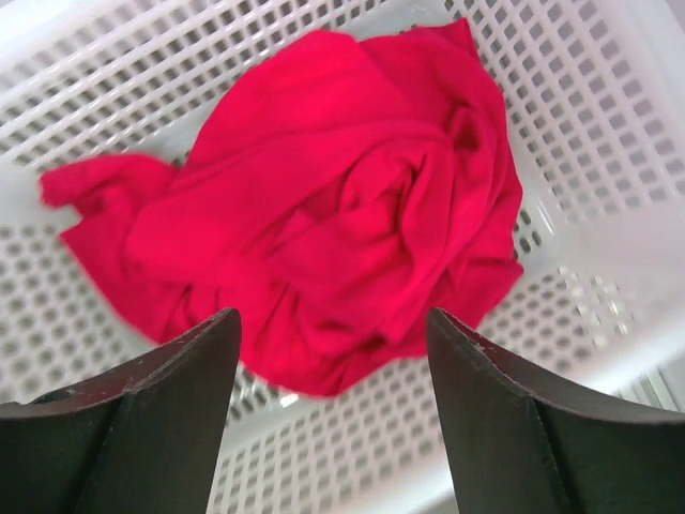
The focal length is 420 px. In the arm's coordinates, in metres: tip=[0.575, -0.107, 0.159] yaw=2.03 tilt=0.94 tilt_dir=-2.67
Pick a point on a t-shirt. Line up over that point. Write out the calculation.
T-shirt: at (321, 203)
Going straight down, the gripper lands at: (335, 307)
Gap right in the picture ≈ -0.009 m
Gap up in the picture ≈ 0.057 m
Picture right, in the arm's axes = (cos(yaw), sin(yaw)) = (cos(2.03), sin(2.03)) = (-0.443, 0.896)
Picture up, in the arm's axes = (-sin(yaw), cos(yaw)) = (-0.896, -0.443)
Move = gap right × picture right + gap up × picture up = -0.009 × (-0.443, 0.896) + 0.057 × (-0.896, -0.443) = (-0.047, -0.033) m
Target = tip + move = (0.575, -0.107) + (-0.047, -0.033) = (0.528, -0.140) m
Distance to move = √((-0.047)² + (-0.033)²) = 0.057 m
Lined up to begin with (within 0.02 m)? 0.057 ≥ 0.02, so no
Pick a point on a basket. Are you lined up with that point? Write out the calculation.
Basket: at (598, 129)
Going straight down, the gripper lands at: (335, 307)
Gap right in the picture ≈ 0.140 m
Gap up in the picture ≈ 0.097 m
Picture right, in the arm's axes = (cos(yaw), sin(yaw)) = (cos(2.03), sin(2.03)) = (-0.443, 0.896)
Picture up, in the arm's axes = (-sin(yaw), cos(yaw)) = (-0.896, -0.443)
Move = gap right × picture right + gap up × picture up = 0.140 × (-0.443, 0.896) + 0.097 × (-0.896, -0.443) = (-0.149, 0.082) m
Target = tip + move = (0.575, -0.107) + (-0.149, 0.082) = (0.426, -0.025) m
Distance to move = √((-0.149)² + 0.082²) = 0.170 m
Lined up (within 0.02 m)? 0.170 ≥ 0.02, so no
